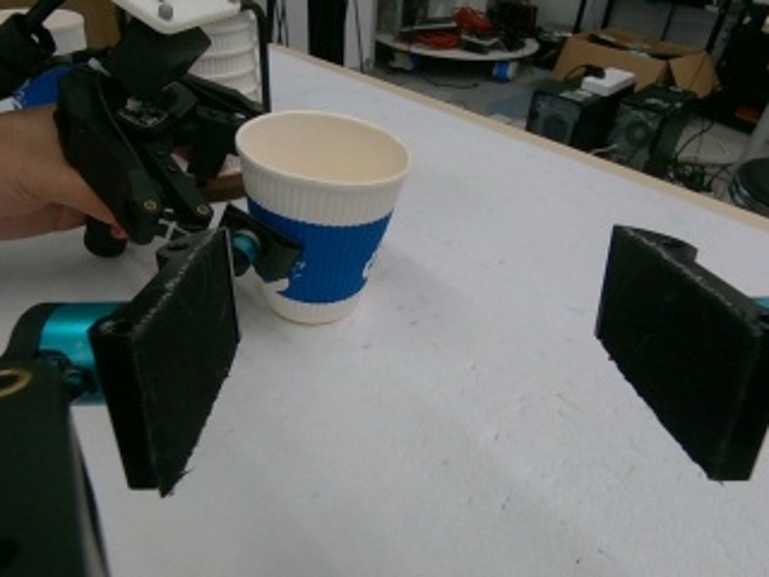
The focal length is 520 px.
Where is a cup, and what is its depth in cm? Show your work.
Pixel: (325, 164)
Endpoints: (315, 112), (351, 309)
Size in the image = √((351 − 315)² + (309 − 112)²) = 200 px
True size ≈ 10.5 cm
Distance from the camera = focal length × true size ÷ size in the image = 520 × 10.5 ÷ 200 = 27.3 cm
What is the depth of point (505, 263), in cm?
34.1
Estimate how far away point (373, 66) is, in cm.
304.0
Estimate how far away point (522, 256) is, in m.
0.349
